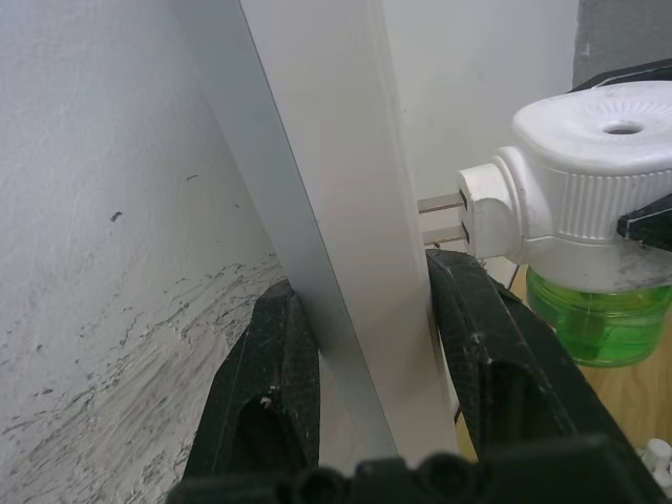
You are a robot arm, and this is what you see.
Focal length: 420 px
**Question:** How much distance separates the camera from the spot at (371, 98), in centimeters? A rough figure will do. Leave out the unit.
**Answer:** 7

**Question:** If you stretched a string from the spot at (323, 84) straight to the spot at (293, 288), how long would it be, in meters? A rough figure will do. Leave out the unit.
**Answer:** 0.04

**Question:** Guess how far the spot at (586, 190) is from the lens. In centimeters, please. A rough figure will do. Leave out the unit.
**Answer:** 10

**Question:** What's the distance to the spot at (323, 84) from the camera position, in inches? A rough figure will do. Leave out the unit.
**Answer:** 3

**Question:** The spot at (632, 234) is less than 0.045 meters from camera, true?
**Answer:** No

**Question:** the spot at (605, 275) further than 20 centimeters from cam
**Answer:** No

